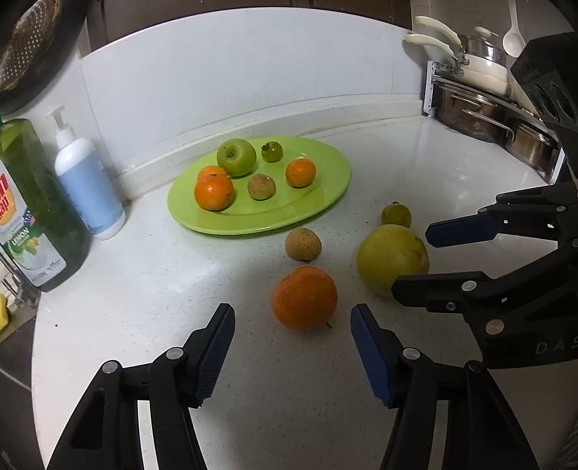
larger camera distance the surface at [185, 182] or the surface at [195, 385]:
the surface at [185, 182]
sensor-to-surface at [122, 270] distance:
20.3 centimetres
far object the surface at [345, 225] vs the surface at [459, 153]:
the surface at [459, 153]
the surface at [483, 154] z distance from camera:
34.9 centimetres
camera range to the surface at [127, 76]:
21.1 centimetres
